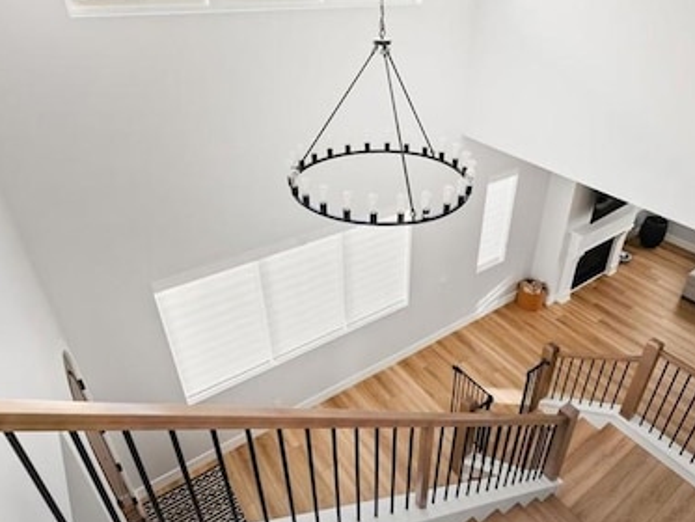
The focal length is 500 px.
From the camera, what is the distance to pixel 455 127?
4.95 meters

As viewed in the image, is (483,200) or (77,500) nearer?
(77,500)

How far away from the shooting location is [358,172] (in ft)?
15.1

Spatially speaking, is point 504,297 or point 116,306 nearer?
point 116,306

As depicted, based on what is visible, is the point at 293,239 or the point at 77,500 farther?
the point at 293,239

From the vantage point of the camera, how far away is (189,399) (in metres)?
4.67

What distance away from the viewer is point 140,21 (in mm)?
3184

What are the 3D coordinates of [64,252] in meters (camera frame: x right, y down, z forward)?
(-1.82, -0.07, 3.57)

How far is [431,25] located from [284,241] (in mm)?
2304

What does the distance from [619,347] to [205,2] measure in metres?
6.00

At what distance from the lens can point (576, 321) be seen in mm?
6624

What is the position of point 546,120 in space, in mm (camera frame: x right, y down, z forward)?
(1734, -1218, 4127)

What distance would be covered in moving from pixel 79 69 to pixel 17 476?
230cm

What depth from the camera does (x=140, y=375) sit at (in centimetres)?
431

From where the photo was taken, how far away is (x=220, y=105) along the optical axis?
3.67 meters

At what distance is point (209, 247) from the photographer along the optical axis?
4.15 m

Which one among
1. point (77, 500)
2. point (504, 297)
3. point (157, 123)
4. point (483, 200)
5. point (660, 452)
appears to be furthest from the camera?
point (504, 297)

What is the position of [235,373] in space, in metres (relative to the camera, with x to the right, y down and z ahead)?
(-1.00, 1.03, 4.89)

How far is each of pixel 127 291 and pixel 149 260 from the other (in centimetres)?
28

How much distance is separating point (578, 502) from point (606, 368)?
7.71 feet

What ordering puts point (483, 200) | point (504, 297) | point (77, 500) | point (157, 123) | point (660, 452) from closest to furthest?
1. point (77, 500)
2. point (157, 123)
3. point (660, 452)
4. point (483, 200)
5. point (504, 297)

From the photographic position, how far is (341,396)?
5731 millimetres

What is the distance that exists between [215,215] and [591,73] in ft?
10.2
